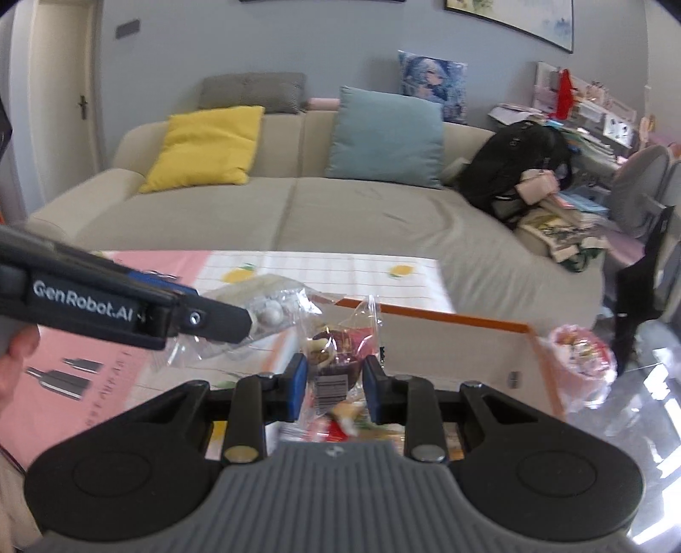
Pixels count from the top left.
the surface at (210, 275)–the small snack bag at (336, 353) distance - 54.5 centimeters
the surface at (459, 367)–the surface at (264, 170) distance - 114.7 centimeters
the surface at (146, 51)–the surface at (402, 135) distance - 144.4 centimeters
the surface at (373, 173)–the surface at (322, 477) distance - 119.8 centimeters
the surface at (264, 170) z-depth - 125.6 centimeters
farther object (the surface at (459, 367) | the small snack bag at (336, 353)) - The surface at (459, 367)
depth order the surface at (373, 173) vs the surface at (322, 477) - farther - The surface at (373, 173)
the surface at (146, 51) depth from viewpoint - 111.4 centimeters
